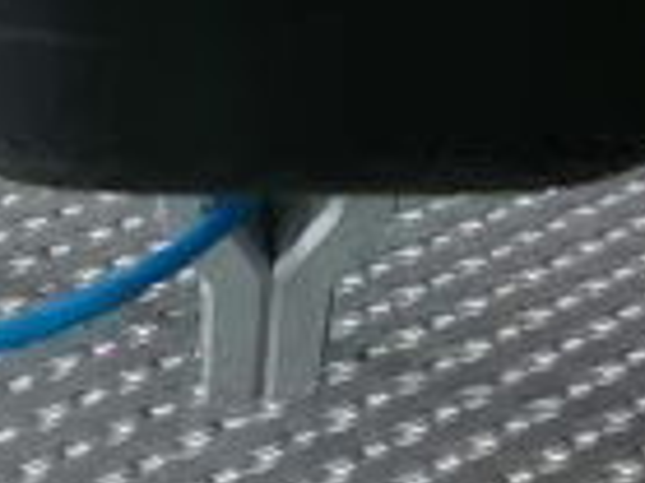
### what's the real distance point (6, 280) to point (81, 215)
1.6 inches.

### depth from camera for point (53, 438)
14.6 inches.

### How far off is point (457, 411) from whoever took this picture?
16.2 inches.

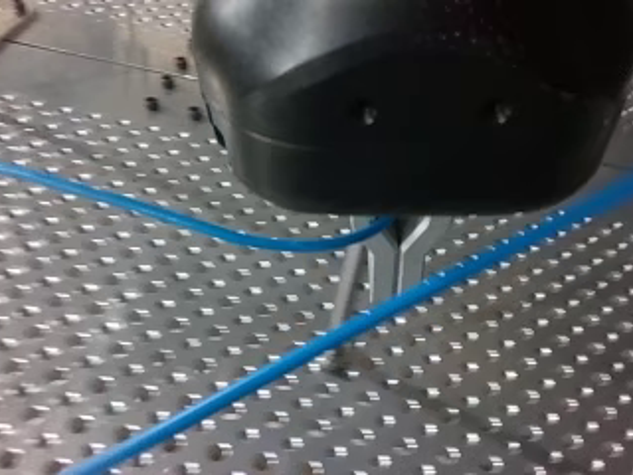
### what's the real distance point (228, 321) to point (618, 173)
12.6 inches.

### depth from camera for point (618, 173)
17.5 inches.

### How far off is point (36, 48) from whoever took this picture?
18.5 inches.

